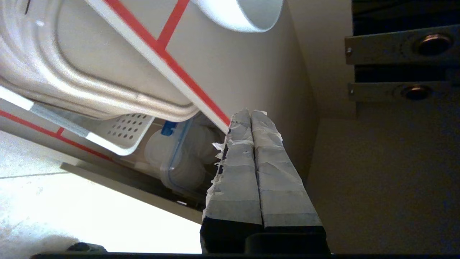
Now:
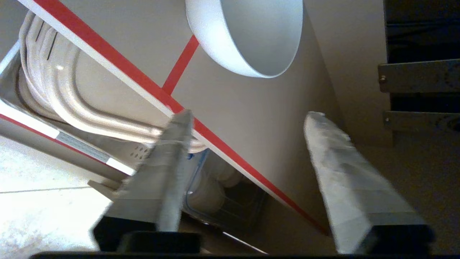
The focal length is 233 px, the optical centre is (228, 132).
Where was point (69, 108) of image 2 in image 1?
[52, 68]
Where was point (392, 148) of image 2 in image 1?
[356, 119]
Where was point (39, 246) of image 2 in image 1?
[8, 237]
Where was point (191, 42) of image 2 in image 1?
out of view
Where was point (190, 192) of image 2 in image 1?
[172, 168]
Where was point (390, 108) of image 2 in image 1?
[355, 80]
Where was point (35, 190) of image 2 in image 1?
out of view
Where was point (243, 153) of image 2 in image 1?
[229, 115]
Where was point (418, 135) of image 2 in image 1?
[377, 106]
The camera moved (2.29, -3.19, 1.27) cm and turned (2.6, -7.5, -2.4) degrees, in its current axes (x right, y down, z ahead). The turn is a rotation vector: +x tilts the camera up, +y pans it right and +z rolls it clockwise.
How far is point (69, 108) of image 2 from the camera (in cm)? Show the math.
Same point in image 1: (52, 68)
Lens distortion: small
Corrected for the turn = (52, 68) rotated by (-2.6, 7.5, 2.4) degrees = (100, 78)
Disparity in x = 100 - 69 = 31 px
Pixels from centre = 100 - 228 = -128 px
Depth = (focal length * move right - pixels from centre * move ahead) / disparity = (233 * 2.29 - (-128) * 1.27) / 31 = (533.57 - (-162.56)) / 31 = 696.13 / 31 = 22.5 cm
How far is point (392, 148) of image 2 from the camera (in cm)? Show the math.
Same point in image 1: (356, 119)
Lens distortion: small
Corrected for the turn = (356, 119) rotated by (-2.6, 7.5, 2.4) degrees = (399, 135)
Disparity in y = 135 - 148 = -13 px
Pixels from centre = 135 - 132 = 3 px
Depth = (focal length * move down - pixels from centre * move ahead) / disparity = (233 * (-3.19) - 3 * 1.27) / (-13) = (-743.27 - 3.81) / (-13) = -747.08 / (-13) = 57.5 cm
